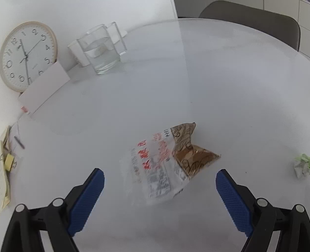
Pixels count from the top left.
(1) So how far away from us is the white round table at pixel (211, 90) in this picture, in centimeters? Format: JSON
Solution: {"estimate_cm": 24.4}
(2) The point at (60, 79) or the point at (152, 110): which one is farther away from the camera? Format: JSON
Solution: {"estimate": "point at (60, 79)"}
(3) Work out how far the point at (205, 18) is from the camera's viewpoint. Use centimeters. Format: JSON
Solution: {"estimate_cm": 51.9}
(4) Is the grey chair at pixel (256, 25) in front of the point at (64, 122), as seen from the camera? Format: JSON
Solution: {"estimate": false}
